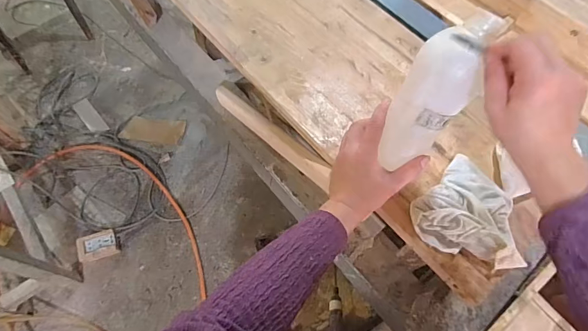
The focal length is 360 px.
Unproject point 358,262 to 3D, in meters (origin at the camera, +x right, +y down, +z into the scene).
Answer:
(0.109, 0.167, 0.646)

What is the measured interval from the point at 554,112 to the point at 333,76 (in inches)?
13.44

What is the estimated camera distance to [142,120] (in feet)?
5.180

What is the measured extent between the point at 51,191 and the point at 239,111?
1.069 m

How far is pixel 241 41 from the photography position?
2.029ft

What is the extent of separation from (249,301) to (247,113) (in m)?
0.424

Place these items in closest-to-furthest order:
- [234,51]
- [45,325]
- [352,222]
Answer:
[352,222] < [234,51] < [45,325]

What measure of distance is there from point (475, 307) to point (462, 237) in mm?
229

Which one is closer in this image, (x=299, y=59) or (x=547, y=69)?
(x=547, y=69)

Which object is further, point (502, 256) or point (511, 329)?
point (511, 329)

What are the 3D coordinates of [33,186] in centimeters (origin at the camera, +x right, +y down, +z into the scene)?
(-99.7, 7.9, 132.7)

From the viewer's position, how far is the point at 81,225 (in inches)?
51.96

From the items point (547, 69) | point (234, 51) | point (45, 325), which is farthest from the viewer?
point (45, 325)

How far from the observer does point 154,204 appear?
4.616ft

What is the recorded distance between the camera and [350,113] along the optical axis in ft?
1.885

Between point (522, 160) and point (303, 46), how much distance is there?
1.316 feet

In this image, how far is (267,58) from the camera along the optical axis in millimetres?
608

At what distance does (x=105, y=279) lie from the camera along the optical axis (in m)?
1.263

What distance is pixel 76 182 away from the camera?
55.22 inches

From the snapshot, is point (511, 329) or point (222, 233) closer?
point (511, 329)

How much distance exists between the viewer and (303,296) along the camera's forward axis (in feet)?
1.250

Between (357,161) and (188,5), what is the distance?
44.8cm

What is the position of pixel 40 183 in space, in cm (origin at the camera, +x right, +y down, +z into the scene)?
(-98.0, 7.0, 134.6)
